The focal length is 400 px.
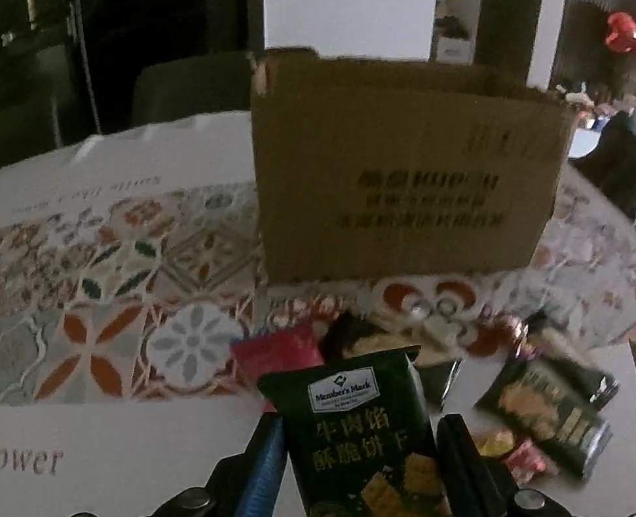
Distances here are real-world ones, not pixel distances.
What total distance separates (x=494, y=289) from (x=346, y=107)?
0.190 meters

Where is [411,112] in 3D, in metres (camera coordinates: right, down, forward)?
(0.054, -0.091, 0.232)

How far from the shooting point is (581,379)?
22.5cm

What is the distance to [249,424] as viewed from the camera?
0.728 feet

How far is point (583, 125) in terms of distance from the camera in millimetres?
1841

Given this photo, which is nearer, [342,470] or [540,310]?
[342,470]

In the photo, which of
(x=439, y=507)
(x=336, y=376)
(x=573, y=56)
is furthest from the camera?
(x=573, y=56)

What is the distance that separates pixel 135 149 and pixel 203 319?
0.432 meters

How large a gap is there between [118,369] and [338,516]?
220 mm

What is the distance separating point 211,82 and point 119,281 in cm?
49.8

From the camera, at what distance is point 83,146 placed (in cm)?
65.1

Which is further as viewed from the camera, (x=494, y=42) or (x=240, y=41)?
(x=494, y=42)

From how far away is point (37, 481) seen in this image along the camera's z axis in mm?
184

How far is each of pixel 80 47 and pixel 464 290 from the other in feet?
5.436

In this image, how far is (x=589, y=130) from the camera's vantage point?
1.856 meters

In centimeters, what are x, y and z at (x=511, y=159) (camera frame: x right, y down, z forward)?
(13.2, -7.4, 25.4)

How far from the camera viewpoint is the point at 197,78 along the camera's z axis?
0.684 m

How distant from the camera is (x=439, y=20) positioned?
3200 mm

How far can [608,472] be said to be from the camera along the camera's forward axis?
0.175m

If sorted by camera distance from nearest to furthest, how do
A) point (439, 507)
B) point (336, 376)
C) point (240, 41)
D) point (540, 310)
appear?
point (439, 507) → point (336, 376) → point (540, 310) → point (240, 41)

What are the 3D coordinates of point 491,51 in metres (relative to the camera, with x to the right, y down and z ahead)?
(1.338, -1.756, 2.773)

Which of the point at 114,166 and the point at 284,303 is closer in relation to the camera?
the point at 284,303

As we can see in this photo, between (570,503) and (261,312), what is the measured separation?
0.247 metres
